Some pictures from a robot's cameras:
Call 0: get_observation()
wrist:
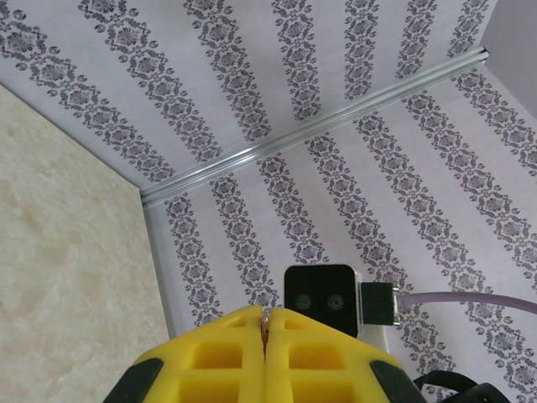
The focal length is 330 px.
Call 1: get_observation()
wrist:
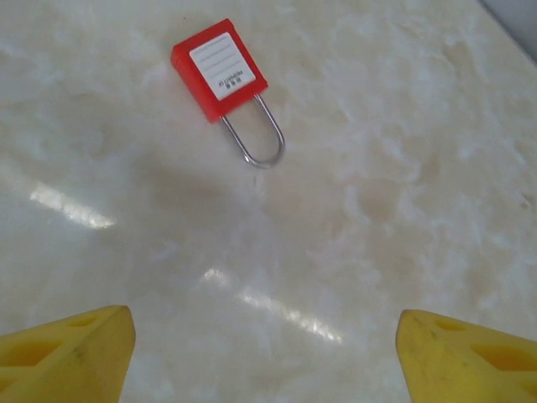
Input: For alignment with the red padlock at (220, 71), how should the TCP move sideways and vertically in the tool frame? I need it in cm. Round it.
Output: Left 3 centimeters; up 6 centimeters
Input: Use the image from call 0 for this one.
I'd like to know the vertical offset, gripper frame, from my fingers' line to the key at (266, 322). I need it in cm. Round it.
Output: Up 1 centimeter
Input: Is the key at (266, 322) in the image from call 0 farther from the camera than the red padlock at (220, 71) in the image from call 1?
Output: No
